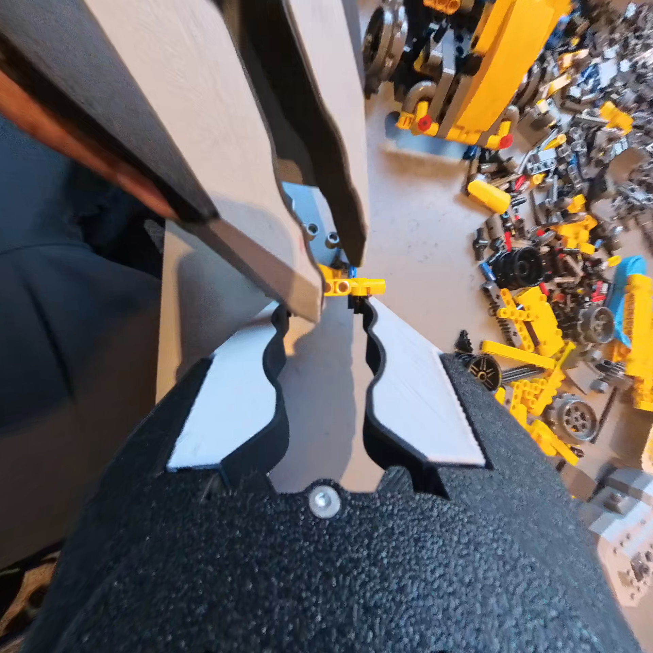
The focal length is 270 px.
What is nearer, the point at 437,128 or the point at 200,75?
the point at 200,75

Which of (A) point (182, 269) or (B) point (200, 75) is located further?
(A) point (182, 269)

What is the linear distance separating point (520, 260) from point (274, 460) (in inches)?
8.93

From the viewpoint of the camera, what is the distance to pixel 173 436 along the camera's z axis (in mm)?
67

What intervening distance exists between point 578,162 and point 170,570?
0.359 meters

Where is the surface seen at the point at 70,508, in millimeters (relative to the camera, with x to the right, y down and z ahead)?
(-210, 150, 225)

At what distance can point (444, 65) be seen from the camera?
0.519 feet

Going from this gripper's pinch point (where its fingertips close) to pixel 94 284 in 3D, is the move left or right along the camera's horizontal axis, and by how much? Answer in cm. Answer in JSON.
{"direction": "left", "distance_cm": 20.3}

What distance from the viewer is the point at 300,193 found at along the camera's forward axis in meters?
0.174

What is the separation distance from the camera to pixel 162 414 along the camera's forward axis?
0.073m

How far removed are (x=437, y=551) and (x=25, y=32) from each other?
0.324ft

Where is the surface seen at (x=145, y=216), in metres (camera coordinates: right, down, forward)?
(-0.222, -0.135, 0.337)

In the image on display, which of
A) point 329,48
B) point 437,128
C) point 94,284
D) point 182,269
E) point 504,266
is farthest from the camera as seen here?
point 94,284

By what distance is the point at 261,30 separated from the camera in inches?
2.86

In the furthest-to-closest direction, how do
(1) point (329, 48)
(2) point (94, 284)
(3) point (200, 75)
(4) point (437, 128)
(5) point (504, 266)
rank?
(2) point (94, 284), (5) point (504, 266), (4) point (437, 128), (1) point (329, 48), (3) point (200, 75)

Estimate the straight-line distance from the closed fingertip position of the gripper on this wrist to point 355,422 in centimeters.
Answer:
8.4

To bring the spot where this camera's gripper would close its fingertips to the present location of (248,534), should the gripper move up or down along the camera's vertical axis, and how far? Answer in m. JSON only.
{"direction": "down", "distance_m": 0.050}

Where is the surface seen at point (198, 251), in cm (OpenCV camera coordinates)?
(-7.3, -4.3, 15.6)

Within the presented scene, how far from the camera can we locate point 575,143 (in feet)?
0.767

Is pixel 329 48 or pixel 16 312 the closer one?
pixel 329 48

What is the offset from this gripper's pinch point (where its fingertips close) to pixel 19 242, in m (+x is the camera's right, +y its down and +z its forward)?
(-0.247, -0.054, 0.068)

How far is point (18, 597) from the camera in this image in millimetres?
628

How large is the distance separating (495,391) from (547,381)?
7.0 centimetres

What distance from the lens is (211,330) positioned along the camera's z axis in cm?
15.7

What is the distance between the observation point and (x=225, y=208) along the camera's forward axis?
0.217 feet

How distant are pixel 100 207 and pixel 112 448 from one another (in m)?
0.248

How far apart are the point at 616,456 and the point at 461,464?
0.312 meters
